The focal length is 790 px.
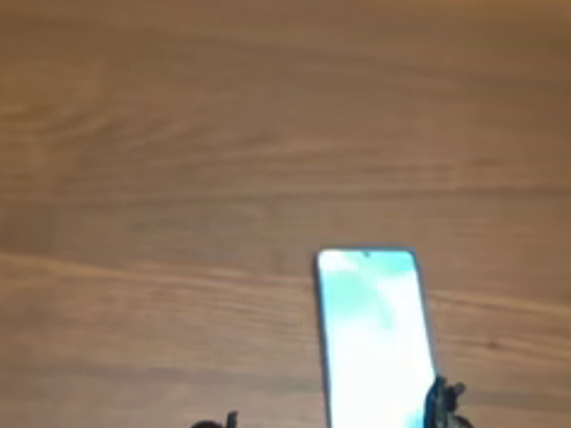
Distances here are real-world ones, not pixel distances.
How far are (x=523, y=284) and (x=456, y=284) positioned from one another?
5.5 centimetres

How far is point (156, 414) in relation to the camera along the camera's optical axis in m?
0.498

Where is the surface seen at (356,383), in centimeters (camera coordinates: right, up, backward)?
(4.8, -11.2, -52.5)

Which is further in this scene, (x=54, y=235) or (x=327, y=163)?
(x=327, y=163)

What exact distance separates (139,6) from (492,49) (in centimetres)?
31.3

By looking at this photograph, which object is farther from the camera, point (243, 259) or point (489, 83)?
point (489, 83)

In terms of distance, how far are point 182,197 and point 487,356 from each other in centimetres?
24.6

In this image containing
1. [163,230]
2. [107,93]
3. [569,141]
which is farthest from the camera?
[569,141]

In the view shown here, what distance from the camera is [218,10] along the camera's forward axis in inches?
26.07

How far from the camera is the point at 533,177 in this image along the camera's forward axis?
641mm

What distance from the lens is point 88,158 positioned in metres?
0.573

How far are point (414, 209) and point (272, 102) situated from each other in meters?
0.141

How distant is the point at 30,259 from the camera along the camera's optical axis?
530 mm

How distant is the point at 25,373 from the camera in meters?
0.495

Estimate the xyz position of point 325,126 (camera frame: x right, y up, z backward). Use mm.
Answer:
(32, 70, -626)

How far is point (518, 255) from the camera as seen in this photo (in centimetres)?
60.4

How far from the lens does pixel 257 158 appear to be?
23.62 inches

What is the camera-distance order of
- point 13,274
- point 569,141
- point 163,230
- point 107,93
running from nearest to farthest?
point 13,274, point 163,230, point 107,93, point 569,141

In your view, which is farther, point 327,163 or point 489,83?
point 489,83

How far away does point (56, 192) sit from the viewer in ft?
1.826

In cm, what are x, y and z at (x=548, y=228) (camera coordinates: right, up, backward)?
(20.8, -1.1, -62.0)

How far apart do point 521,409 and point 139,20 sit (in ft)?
1.374

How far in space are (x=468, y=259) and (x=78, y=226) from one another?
0.937 ft
